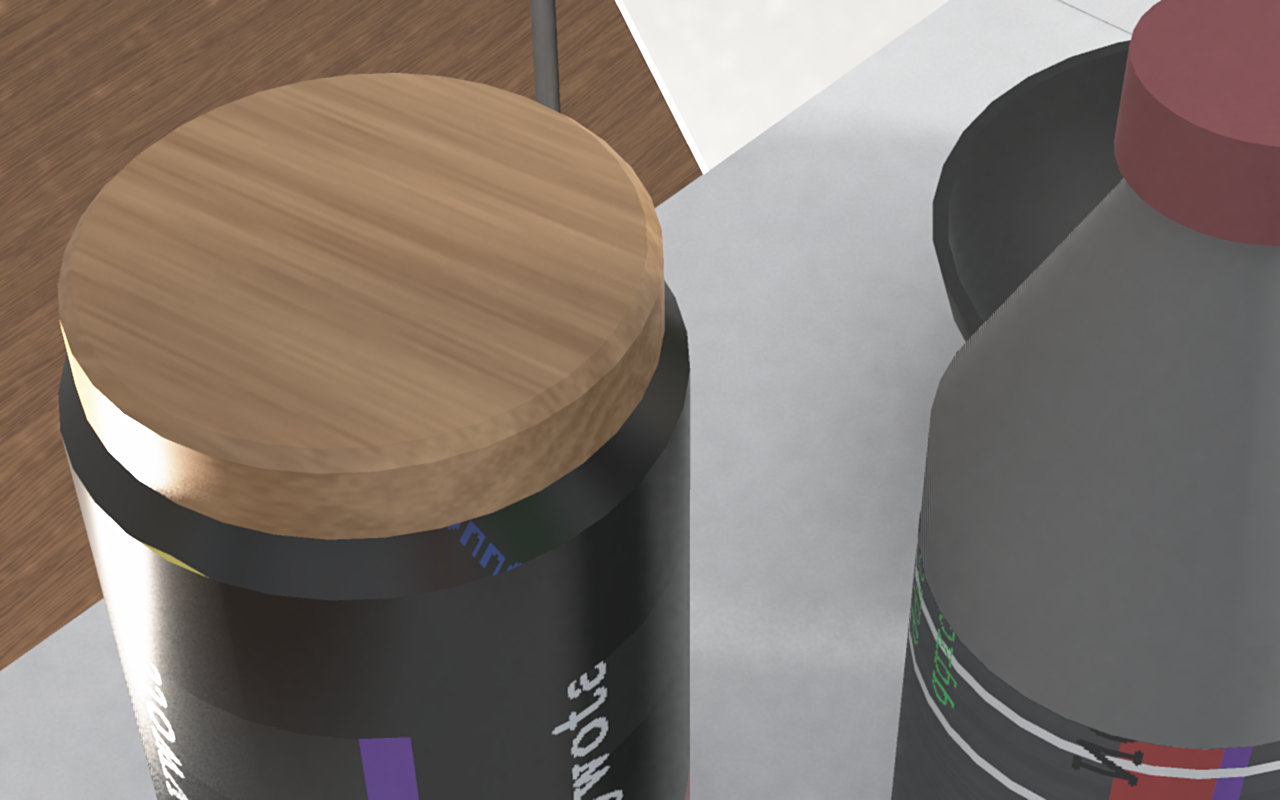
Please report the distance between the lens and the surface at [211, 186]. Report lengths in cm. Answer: 29.9 centimeters.
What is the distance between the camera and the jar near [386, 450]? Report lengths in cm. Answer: About 26.5 centimeters.
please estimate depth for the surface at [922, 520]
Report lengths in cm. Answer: Close to 29.8 centimeters.
